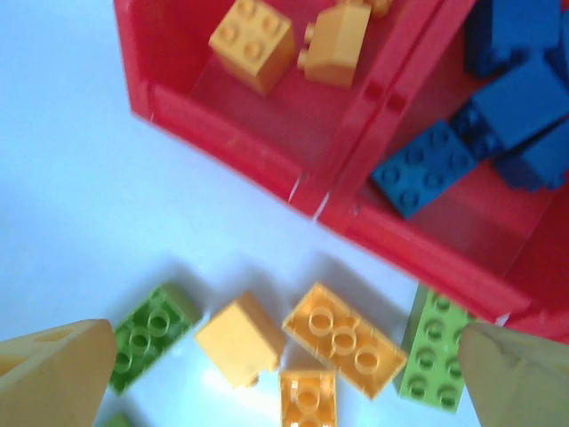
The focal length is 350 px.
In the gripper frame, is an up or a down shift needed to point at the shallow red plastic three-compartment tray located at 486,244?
Down

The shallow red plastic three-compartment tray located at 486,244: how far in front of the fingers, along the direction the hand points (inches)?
4.1 in

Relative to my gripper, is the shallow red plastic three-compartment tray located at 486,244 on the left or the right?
Right

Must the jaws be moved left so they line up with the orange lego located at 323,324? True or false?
False

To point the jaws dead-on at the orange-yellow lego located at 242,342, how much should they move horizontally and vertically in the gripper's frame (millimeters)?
Left by 24 mm, down by 74 mm

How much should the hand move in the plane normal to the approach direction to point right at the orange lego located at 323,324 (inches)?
Right by 0.8 in, down by 2.8 in

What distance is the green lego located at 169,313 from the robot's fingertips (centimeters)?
13.2 cm

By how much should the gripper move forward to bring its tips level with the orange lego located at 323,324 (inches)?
3.0 in

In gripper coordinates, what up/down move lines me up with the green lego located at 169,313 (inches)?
Down by 2.8 in

